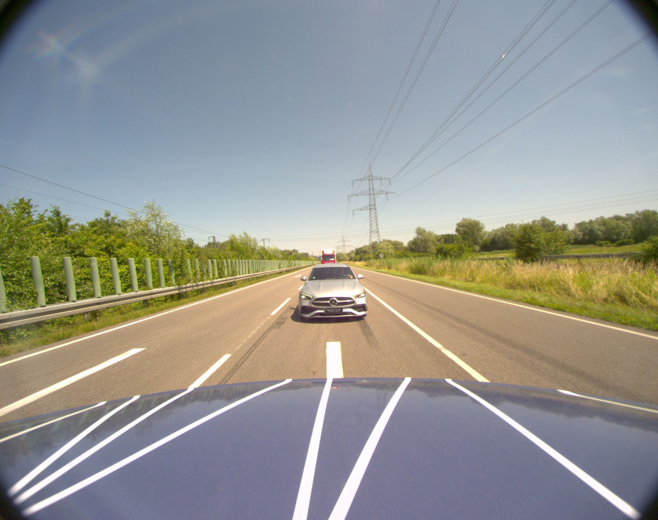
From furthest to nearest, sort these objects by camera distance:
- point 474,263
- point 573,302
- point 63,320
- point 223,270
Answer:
point 474,263 → point 223,270 → point 573,302 → point 63,320

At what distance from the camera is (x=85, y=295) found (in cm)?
845

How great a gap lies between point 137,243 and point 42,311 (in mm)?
7748

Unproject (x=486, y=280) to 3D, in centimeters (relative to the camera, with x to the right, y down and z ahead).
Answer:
(814, 93, 1208)

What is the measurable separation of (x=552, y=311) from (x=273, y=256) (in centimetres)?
3311

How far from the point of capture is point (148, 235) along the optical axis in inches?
527

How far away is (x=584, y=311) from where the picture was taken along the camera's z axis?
598 centimetres

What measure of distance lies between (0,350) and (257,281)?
15.7 metres

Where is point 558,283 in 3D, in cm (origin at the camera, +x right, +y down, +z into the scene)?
(872, 81, 885)

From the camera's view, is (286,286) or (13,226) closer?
(13,226)

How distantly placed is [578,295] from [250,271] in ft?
64.8

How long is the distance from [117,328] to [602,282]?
15.3 metres

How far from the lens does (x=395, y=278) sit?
19.2 metres

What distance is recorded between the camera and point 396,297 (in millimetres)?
9928

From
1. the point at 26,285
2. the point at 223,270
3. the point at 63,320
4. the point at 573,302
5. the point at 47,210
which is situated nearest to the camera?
the point at 63,320

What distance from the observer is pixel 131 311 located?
8146 millimetres

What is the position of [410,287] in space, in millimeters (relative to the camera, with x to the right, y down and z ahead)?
(4545, 1394, 13070)

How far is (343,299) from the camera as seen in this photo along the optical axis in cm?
584

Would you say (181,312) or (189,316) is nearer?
(189,316)

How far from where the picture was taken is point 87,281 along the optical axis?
8527 mm

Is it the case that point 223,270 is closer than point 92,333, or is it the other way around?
point 92,333

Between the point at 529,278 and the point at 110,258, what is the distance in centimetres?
1895

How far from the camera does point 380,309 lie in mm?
7623
